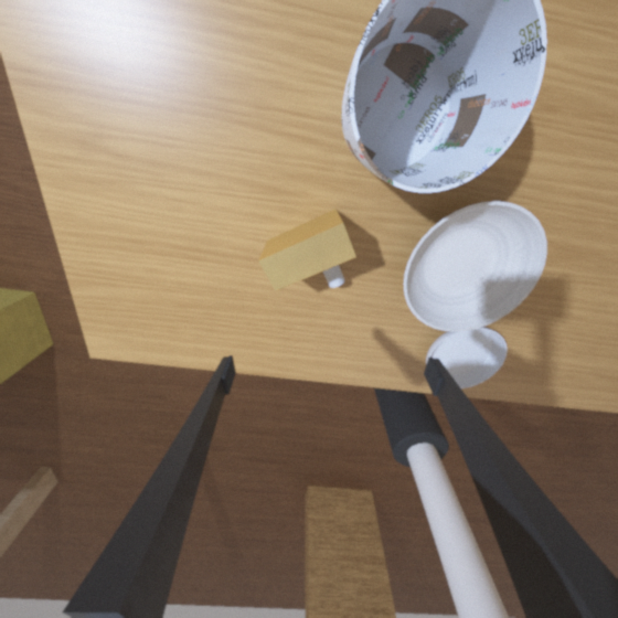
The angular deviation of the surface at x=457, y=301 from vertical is 58 deg.
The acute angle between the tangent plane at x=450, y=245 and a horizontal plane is 0 deg.
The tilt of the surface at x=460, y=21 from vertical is 4 deg.
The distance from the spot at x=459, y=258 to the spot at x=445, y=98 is 6 inches.
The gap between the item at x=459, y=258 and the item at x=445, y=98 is 2 inches.
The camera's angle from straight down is 29 deg.
